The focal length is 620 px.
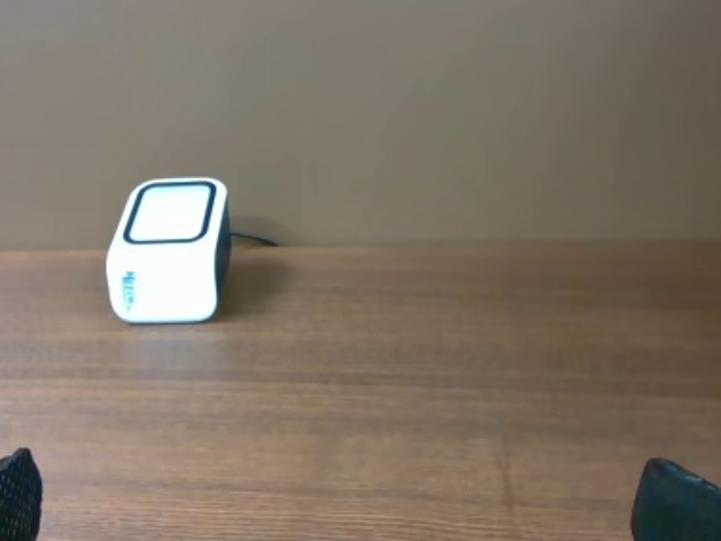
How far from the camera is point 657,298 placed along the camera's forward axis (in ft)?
1.697

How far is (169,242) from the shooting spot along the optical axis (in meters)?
0.497

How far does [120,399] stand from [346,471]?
0.171m

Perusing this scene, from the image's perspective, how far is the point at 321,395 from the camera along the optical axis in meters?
0.415

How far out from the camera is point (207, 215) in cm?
52.2

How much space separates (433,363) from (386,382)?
4.0 cm

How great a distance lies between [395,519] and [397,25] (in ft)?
1.334

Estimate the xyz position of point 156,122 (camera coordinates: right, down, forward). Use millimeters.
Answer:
(-198, -143, 586)

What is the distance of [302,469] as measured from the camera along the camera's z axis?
0.354 meters

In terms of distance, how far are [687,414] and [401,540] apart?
20.3 cm

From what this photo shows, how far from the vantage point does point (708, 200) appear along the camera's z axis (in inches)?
23.62

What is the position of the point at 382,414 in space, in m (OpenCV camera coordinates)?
(0.014, 0.092, 0.396)

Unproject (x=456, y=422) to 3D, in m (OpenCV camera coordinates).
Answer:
(0.059, 0.094, 0.387)

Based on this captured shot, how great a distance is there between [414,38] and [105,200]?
1.146ft

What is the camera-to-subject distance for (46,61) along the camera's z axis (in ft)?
1.849

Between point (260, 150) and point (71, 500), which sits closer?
point (71, 500)

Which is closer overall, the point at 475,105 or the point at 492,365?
the point at 492,365

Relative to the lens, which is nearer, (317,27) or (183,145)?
(317,27)

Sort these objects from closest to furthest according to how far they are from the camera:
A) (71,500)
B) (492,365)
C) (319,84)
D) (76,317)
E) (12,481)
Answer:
(12,481), (71,500), (492,365), (76,317), (319,84)

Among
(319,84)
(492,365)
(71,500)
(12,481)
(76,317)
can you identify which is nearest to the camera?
(12,481)

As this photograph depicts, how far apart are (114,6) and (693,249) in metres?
0.586

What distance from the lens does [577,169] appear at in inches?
23.31

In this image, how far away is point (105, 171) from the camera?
61.2cm
